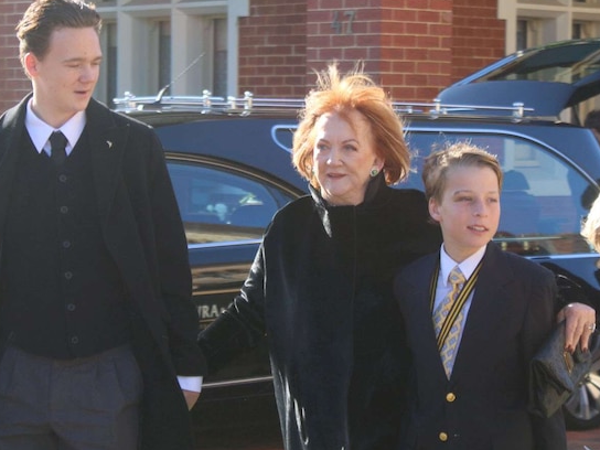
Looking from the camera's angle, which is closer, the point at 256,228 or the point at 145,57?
the point at 256,228

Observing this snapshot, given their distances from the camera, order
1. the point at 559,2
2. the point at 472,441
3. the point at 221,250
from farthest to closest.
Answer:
the point at 559,2 → the point at 221,250 → the point at 472,441

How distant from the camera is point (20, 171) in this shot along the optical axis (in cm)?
665

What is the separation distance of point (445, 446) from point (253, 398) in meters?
6.07

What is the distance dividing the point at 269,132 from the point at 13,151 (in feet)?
19.3

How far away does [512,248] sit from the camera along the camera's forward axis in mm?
13348

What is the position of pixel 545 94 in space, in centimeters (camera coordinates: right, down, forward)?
(145, -77, 1469)

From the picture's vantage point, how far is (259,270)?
7.06 meters

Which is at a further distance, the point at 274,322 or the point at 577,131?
the point at 577,131

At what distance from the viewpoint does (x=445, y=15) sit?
17221 mm

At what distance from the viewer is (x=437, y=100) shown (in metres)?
14.0

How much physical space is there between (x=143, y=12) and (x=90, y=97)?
1477 centimetres

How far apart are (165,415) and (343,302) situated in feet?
1.86

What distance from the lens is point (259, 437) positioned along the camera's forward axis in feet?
45.2

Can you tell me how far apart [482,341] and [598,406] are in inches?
319

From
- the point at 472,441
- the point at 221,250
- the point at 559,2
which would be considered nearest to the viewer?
the point at 472,441

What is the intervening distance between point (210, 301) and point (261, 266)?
4929 millimetres

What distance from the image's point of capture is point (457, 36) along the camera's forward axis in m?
20.3

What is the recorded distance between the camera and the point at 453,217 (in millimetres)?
6363

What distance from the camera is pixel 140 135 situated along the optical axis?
683cm

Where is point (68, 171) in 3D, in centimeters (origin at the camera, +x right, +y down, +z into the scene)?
(-62, -14, 666)

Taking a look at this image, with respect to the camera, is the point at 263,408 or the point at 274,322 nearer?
the point at 274,322

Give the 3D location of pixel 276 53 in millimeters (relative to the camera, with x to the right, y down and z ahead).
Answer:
(-195, -1409, 20495)
